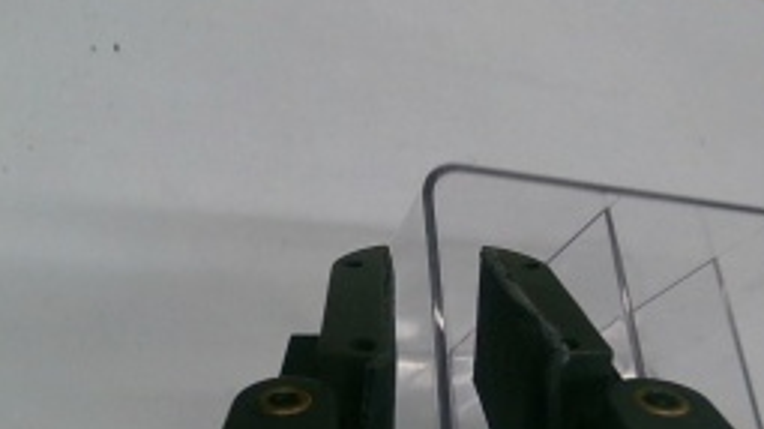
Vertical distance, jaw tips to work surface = 0.100 m
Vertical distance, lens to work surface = 0.200 m
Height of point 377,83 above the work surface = 0.000 m
